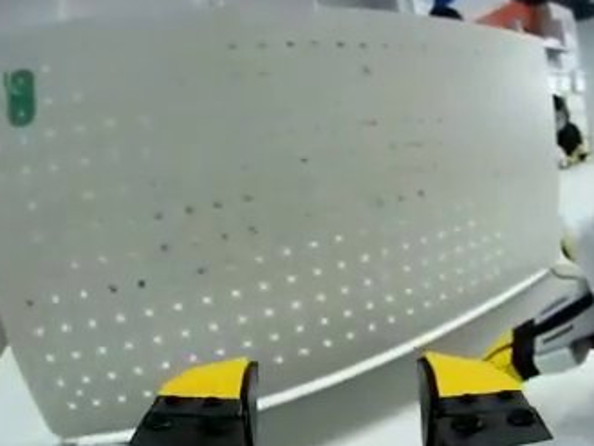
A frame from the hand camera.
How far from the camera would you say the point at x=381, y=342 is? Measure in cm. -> Its depth is about 39.4 centimetres.
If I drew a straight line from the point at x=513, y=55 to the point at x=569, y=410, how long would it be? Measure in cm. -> About 44.1 centimetres.
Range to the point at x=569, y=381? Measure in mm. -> Its depth is about 272 millimetres.
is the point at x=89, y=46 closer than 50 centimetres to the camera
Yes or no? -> yes
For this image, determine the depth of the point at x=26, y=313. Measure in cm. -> Looks like 25.7 centimetres.
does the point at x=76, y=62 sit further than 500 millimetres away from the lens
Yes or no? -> no
